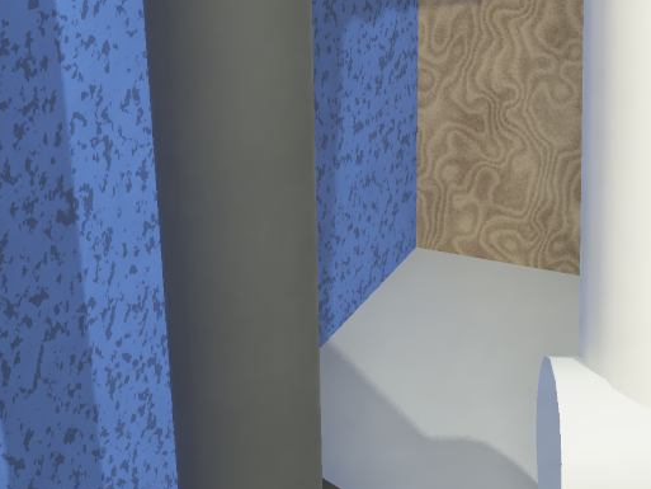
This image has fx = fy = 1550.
The distance from the camera to the surface at x=381, y=459 minus the distance to the surface at x=241, y=287 comes out to 40 centimetres.
Measured from the camera, the surface at x=301, y=187 is 66 centimetres away.
The segment joining the surface at x=570, y=225 and the surface at x=241, y=287 has a length of 68 centimetres.
The direct distance between the surface at x=616, y=203 and the surface at x=381, y=459 works out to 37 centimetres.
The estimated depth of the surface at x=570, y=225 from the camera is 130 centimetres.
A straight line from the surface at x=301, y=187 to the surface at x=546, y=339 would be 59 centimetres long.
